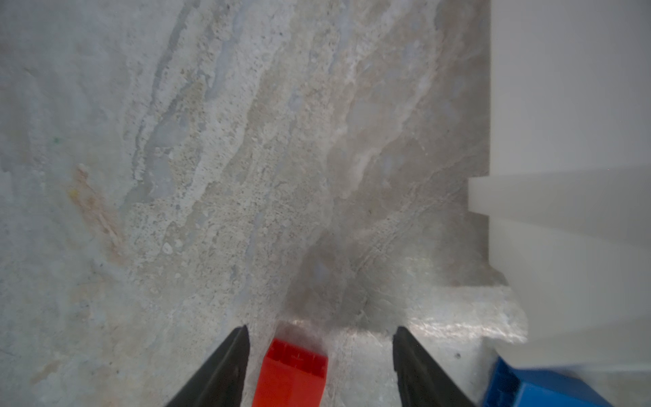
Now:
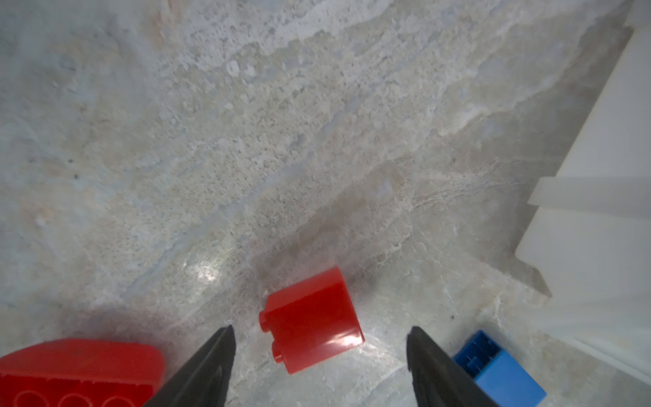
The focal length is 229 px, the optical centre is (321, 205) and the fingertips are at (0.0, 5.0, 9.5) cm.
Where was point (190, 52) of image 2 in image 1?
[139, 254]
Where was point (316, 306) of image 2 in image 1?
out of view
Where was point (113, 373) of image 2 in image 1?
out of view
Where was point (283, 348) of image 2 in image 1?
out of view
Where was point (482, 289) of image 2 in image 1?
[476, 312]
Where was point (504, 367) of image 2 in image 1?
[536, 398]
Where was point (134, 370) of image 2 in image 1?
out of view
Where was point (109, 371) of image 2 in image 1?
out of view
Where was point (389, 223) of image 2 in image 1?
[341, 297]
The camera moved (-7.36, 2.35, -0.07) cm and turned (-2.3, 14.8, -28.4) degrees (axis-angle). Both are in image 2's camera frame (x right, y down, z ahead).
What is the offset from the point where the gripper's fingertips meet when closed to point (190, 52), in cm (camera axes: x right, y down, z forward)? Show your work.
Match in image 1: (139, 254)
Lens distortion: small
With the camera's turn undone = (139, 254) rotated by (2.3, -14.8, 28.4) degrees = (16, 120)
Shift in x = 16 - 190 = -174 px
Pixels from centre = 16 - 321 = -305 px
Depth = (focal length * move right - pixels from centre * move ahead) / shift = (229 * (-7.36) - (-305) * (-0.07)) / (-174) = (-1685.44 - 21.35) / (-174) = -1706.79 / (-174) = 9.8 cm
Right of the camera: about -5.6 cm
Down from the camera: about -6.2 cm
Offset = (right, down, depth) - fingertips = (-5.6, -6.2, 9.8) - (0.0, 5.0, 9.5) = (-5.6, -11.2, 0.3) cm
Would the fingertips close on that exact spot? no
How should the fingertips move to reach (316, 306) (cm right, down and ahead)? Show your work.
Match in image 1: out of view, so can't triangulate
Estimated depth: about 10.0 cm
Right of the camera: about -0.2 cm
Down from the camera: about 4.1 cm
Offset = (right, down, depth) - fingertips = (-0.2, 4.1, 10.0) - (0.0, 5.0, 9.5) = (-0.2, -0.9, 0.5) cm
Would the fingertips close on that exact spot? maybe
